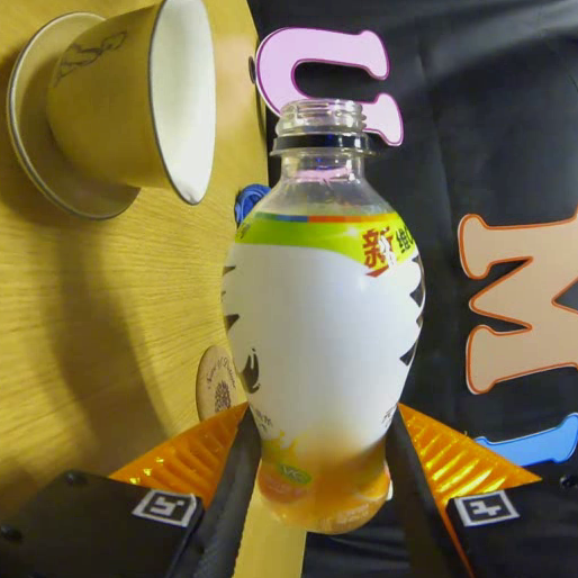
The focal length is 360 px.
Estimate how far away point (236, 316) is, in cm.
9.2
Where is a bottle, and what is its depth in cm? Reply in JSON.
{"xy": [322, 292], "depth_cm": 8.3}
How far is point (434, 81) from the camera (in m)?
0.609
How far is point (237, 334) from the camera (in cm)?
9.3
